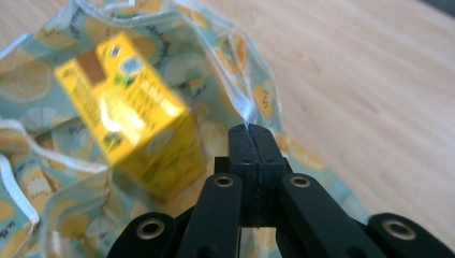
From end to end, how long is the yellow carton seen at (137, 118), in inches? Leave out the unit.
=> 4.3
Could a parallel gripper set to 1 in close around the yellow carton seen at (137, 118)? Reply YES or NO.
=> NO
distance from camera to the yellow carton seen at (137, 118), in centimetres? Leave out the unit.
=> 10.1
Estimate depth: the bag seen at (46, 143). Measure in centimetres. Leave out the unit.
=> 19.4
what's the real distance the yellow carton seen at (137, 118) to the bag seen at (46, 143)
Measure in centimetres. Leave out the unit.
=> 14.7
